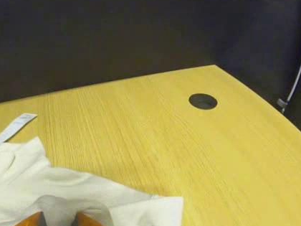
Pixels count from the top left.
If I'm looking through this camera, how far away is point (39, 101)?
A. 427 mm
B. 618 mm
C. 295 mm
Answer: A. 427 mm
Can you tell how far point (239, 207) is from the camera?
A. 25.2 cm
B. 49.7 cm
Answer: A. 25.2 cm
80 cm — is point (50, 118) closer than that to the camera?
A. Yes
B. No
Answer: A. Yes
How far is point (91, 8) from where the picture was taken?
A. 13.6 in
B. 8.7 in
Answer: A. 13.6 in
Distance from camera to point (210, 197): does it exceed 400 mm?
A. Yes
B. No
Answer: B. No
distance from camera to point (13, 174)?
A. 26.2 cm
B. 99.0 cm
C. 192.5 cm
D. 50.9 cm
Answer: A. 26.2 cm
